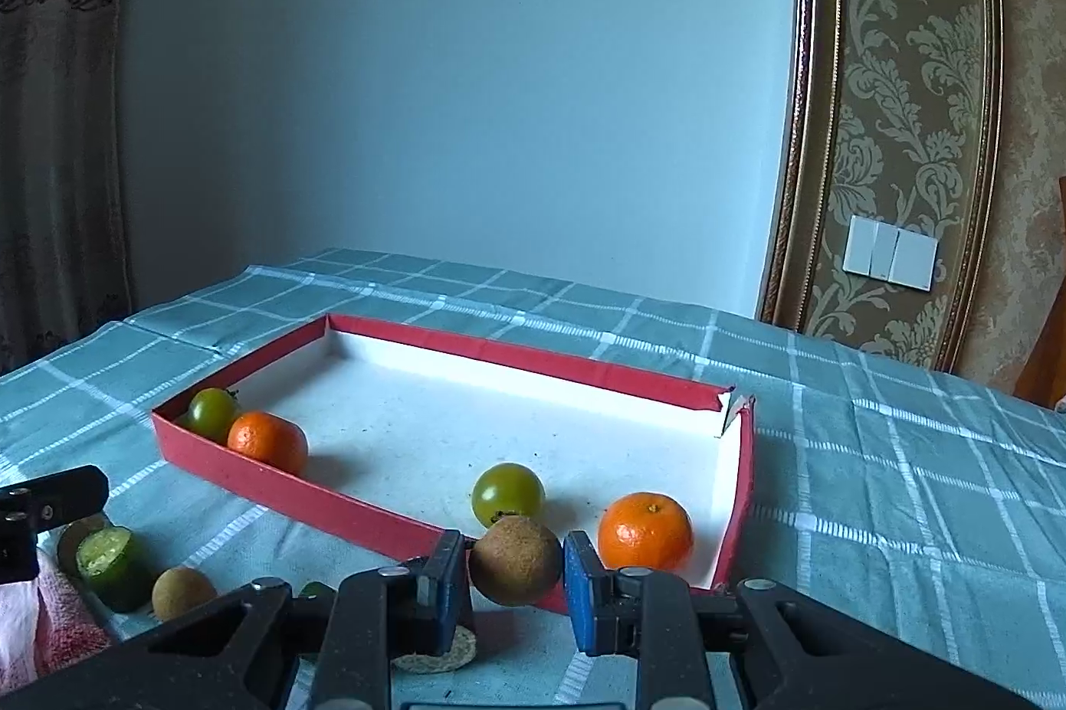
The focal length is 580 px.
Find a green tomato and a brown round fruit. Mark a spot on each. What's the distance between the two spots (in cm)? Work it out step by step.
Green tomato: at (508, 490), depth ~ 26.5 cm
Brown round fruit: at (516, 559), depth ~ 13.8 cm
Gap in the image plane ~ 0.3 cm
Depth gap = 26.5 - 13.8 = 12.7 cm
Total distance = sqrt(gap in the image plane**2 + depth gap**2) = sqrt(0.3**2 + 12.7**2) = 12.7 cm
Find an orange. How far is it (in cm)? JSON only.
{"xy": [644, 528], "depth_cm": 23.8}
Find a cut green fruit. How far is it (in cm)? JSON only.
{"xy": [112, 566], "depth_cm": 19.1}
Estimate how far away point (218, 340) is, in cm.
46.9
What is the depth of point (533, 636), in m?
0.223
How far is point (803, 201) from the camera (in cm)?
73.1
